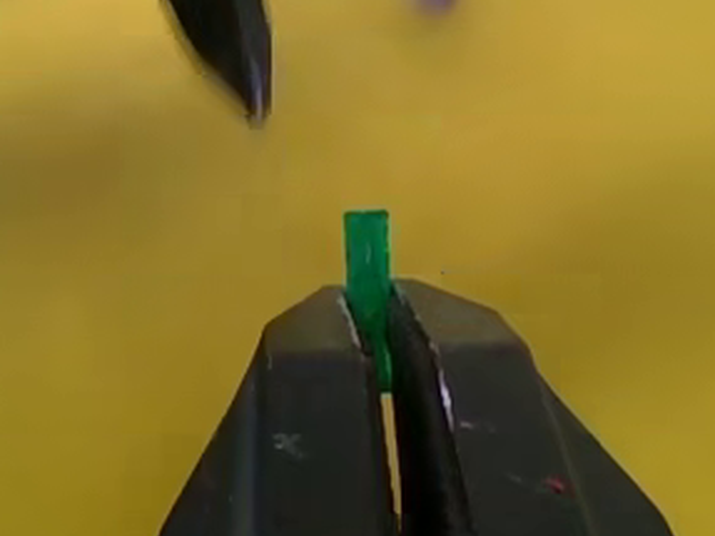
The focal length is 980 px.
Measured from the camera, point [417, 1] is 372 mm away.
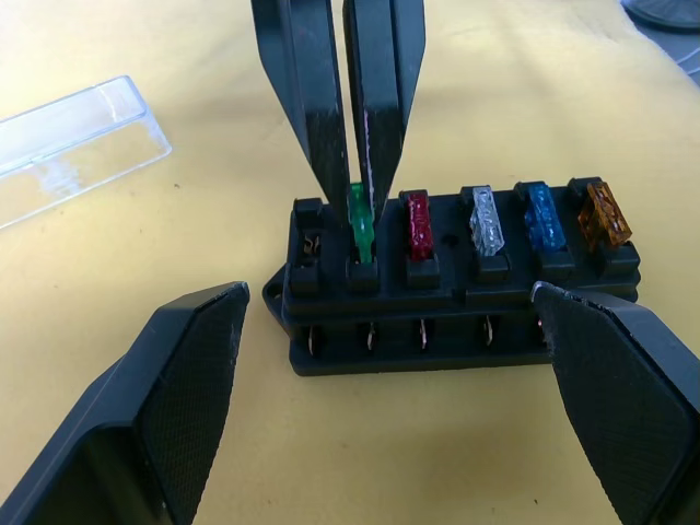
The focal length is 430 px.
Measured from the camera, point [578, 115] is 196 mm away.
